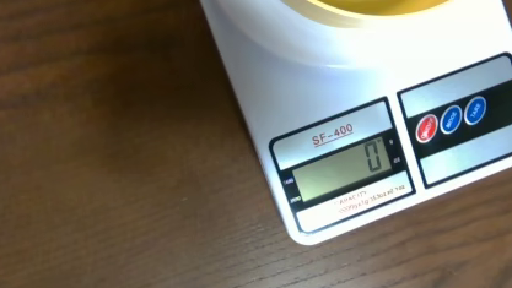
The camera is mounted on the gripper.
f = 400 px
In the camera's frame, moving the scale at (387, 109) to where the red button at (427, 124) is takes 2.3 centimetres to the right, 0.7 centimetres down and 0.3 centimetres forward.
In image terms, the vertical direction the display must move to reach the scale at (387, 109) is up.
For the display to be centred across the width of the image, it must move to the left.
